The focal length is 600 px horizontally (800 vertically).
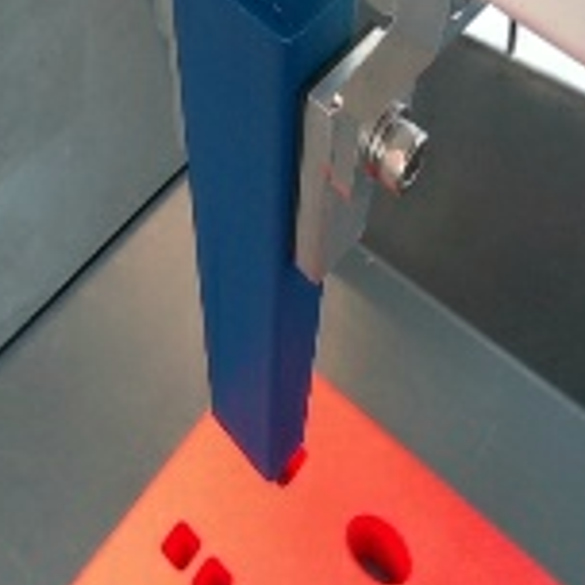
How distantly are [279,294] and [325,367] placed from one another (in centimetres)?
30.9

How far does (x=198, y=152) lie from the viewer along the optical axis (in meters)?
0.144

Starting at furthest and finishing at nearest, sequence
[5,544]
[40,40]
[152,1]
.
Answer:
[152,1] → [40,40] → [5,544]

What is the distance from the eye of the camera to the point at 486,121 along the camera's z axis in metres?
0.408

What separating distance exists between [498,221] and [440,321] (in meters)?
0.078

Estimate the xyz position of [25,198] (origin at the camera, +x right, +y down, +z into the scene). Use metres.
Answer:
(-0.222, -0.059, 0.481)

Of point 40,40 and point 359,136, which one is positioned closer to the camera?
point 359,136

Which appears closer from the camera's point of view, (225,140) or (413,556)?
(225,140)

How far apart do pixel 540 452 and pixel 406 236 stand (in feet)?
0.499

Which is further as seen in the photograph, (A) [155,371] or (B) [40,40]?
(B) [40,40]

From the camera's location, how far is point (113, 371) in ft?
1.501

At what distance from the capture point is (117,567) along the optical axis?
33.6 centimetres

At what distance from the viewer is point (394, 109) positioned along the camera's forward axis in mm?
113

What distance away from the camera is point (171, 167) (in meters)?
0.552

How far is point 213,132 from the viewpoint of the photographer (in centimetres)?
13.6

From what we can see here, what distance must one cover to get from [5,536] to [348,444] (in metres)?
0.238

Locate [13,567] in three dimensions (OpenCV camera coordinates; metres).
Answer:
(-0.186, 0.138, 0.384)

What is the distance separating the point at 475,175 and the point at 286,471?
0.655 ft

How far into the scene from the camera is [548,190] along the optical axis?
39.8 centimetres

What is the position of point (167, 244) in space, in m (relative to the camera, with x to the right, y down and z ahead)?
(-0.110, -0.032, 0.520)

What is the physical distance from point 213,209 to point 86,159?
39.9cm

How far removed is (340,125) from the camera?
0.112m

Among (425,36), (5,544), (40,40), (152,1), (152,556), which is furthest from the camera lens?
(152,1)
